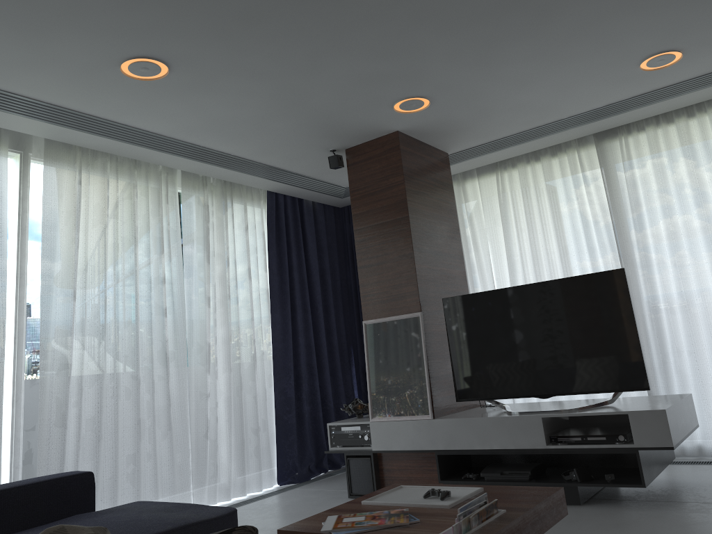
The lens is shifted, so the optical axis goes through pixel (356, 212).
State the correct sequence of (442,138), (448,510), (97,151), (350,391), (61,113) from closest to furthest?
1. (448,510)
2. (61,113)
3. (97,151)
4. (442,138)
5. (350,391)

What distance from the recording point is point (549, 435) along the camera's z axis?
11.9ft

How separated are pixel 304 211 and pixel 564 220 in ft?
8.01

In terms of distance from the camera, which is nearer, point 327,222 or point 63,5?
point 63,5

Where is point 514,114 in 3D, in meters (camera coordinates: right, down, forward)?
(1.16, -0.72, 4.50)

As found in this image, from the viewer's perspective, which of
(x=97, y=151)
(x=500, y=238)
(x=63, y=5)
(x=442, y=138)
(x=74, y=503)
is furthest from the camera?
(x=500, y=238)

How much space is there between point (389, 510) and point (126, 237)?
2.91 meters

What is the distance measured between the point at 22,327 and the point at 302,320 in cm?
249

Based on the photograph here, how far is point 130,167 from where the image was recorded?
15.0 feet

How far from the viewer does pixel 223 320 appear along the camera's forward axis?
4.99 metres

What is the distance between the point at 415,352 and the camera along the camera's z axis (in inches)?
165

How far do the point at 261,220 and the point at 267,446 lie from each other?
1934 millimetres

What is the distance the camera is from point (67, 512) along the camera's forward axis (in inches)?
122

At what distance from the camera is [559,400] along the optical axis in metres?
5.06

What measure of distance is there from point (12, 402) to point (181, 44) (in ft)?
7.85

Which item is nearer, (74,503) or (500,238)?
(74,503)

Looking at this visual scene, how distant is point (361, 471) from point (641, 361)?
2.01m

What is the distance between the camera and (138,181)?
4.68m

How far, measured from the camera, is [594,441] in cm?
342

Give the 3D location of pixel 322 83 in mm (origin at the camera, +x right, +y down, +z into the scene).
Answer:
(-203, -775, 3689)

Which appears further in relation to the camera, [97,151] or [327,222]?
[327,222]

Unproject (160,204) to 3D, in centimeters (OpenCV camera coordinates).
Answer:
(-149, -6, 470)

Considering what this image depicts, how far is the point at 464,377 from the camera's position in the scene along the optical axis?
414 centimetres
